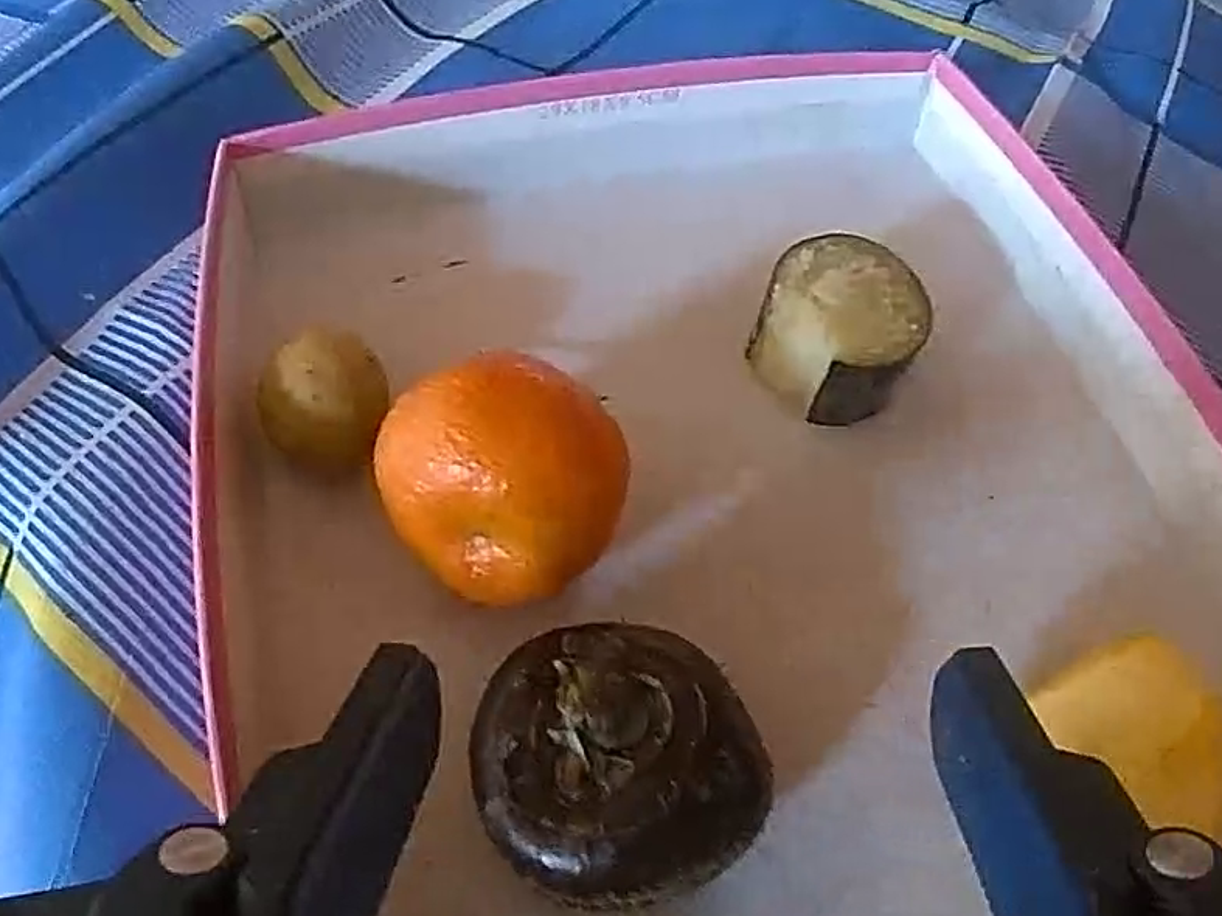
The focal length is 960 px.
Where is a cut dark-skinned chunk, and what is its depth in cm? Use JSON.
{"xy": [842, 329], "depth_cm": 18.3}
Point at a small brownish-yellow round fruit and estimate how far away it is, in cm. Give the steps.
Position in the image: (322, 395)
Opposite edges: (295, 464), (346, 332)
Apparent size = √((346 − 295)² + (464 − 332)²) = 142 px
Real size ≈ 2.6 cm
Depth = focal length × real size ÷ apparent size = 960 × 2.6 ÷ 142 = 17.6 cm
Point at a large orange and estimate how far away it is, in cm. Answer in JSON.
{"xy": [500, 477], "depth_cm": 14.1}
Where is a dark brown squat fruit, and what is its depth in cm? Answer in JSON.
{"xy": [621, 772], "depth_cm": 12.5}
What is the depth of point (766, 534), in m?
0.180
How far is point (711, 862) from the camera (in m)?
0.125
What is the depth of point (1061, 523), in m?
0.186
